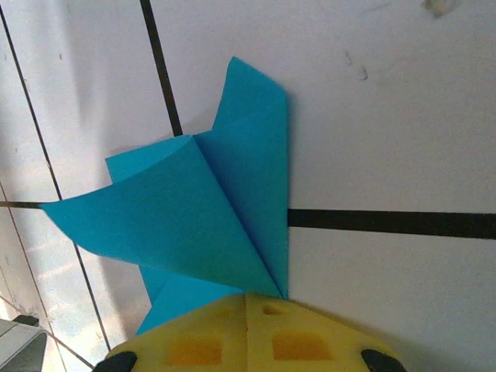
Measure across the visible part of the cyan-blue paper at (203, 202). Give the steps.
Physical size ~ 5.1 cm
Edges: (158, 143), (275, 295)
Apparent size = sqrt((275 - 158)**2 + (295 - 143)**2) = 192 px
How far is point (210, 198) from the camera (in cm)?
8.0
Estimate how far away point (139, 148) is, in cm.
10.9
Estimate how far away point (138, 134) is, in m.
0.107
